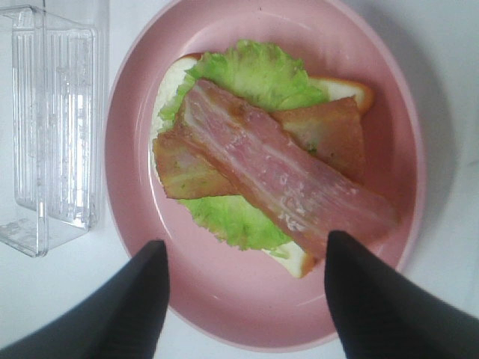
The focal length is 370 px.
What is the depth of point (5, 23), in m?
0.357
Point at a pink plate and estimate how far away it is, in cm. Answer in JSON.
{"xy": [232, 293], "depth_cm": 25.4}
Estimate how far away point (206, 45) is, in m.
0.245
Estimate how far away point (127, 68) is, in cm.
25.1
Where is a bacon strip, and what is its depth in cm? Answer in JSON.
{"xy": [304, 196], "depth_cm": 18.8}
